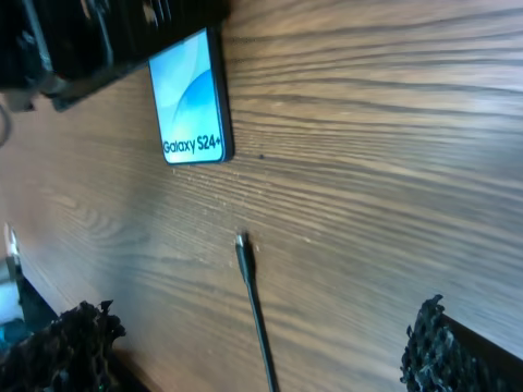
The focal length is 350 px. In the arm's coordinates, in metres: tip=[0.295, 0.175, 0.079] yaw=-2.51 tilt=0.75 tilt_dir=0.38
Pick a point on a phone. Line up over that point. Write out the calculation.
Phone: at (186, 70)
Going straight down, the gripper lands at: (399, 232)
Error right in the image ≈ -0.147 m
Error up in the image ≈ 0.077 m
Image right, in the arm's axes = (cos(yaw), sin(yaw)) = (cos(-2.51), sin(-2.51)) = (-0.807, -0.590)
Image up, in the arm's axes = (-sin(yaw), cos(yaw)) = (0.590, -0.807)
Move = error right * image right + error up * image up = -0.147 * (-0.807, -0.590) + 0.077 * (0.590, -0.807) = (0.164, 0.025) m
Target = tip + move = (0.295, 0.175) + (0.164, 0.025) = (0.459, 0.200) m
Length of the move = sqrt(0.164^2 + 0.025^2) = 0.166 m
Lined up before moving (within 0.02 m)? 0.166 >= 0.02, so no
